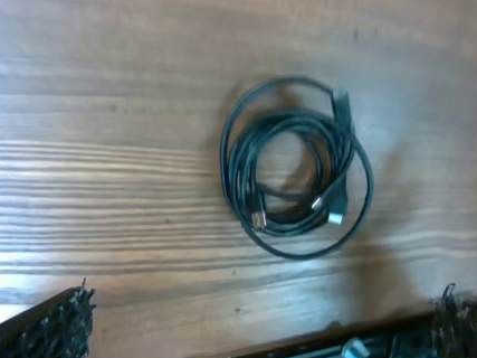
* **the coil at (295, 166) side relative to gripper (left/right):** right
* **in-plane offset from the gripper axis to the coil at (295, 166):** right: 28 millimetres; down: 74 millimetres
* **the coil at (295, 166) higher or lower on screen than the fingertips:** higher
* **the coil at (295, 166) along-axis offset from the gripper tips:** 269 millimetres
